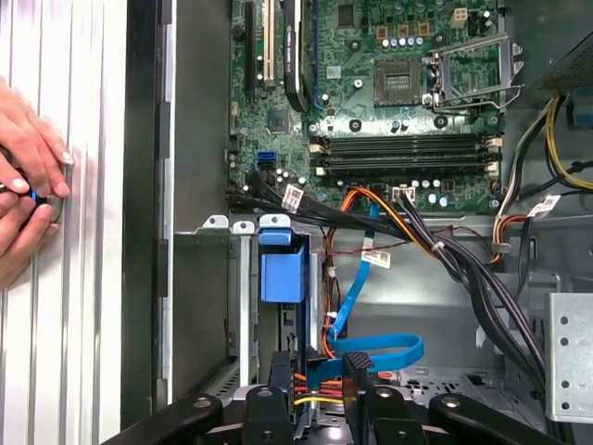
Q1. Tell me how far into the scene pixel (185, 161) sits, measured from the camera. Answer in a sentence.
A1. I'd estimate 24.2 cm.

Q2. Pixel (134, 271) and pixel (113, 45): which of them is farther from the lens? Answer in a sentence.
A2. Pixel (113, 45) is further away.

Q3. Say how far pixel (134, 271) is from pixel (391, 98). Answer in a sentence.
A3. I get 26.4 cm.

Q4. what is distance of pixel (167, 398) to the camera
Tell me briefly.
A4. Depth: 20.2 cm.

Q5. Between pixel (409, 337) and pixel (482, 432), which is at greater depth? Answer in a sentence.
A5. Pixel (409, 337) is the farther one.

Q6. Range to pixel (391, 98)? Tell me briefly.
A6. Roughly 33.6 cm from the viewpoint.

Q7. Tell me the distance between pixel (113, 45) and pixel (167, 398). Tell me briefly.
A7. approx 38.7 cm

